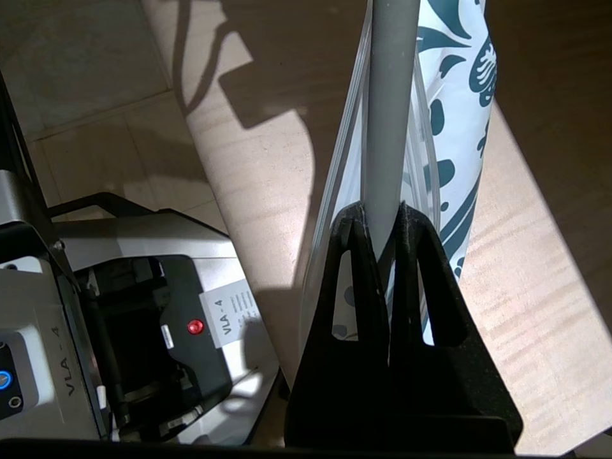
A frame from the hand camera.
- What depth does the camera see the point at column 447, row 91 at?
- About 5.1 inches.
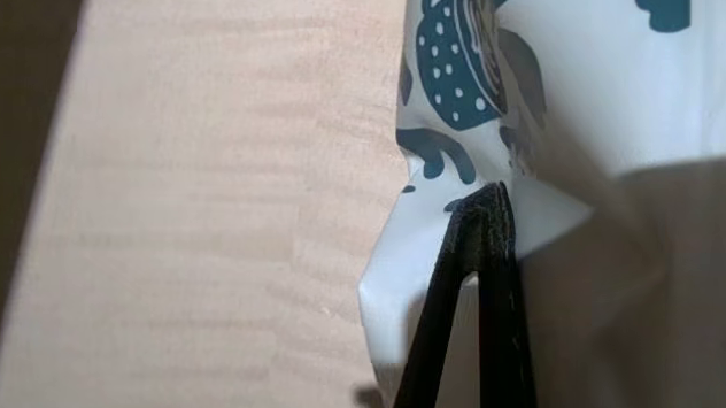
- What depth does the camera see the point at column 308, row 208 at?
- About 8.8 inches.
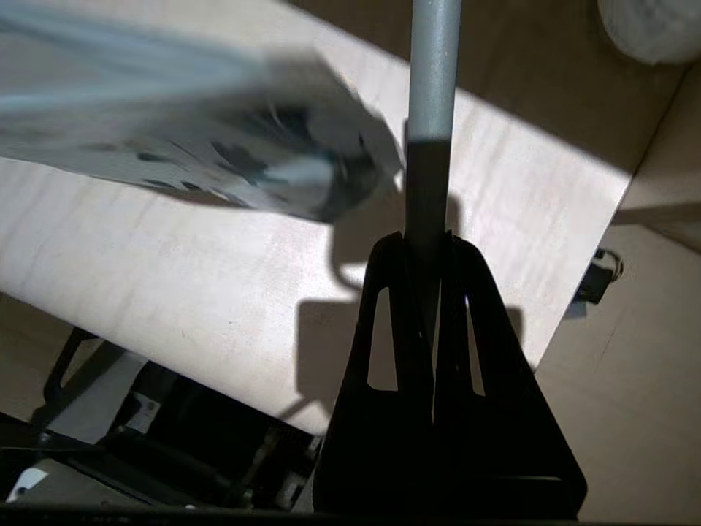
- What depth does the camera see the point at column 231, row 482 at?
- About 21.5 inches.
